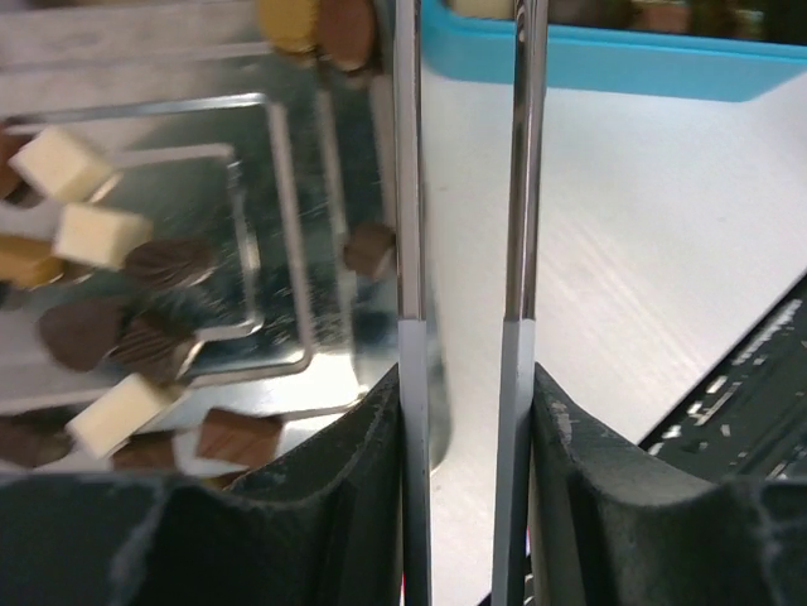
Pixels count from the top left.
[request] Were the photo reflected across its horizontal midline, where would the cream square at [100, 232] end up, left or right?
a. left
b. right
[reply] a
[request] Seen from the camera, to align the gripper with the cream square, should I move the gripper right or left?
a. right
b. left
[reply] b
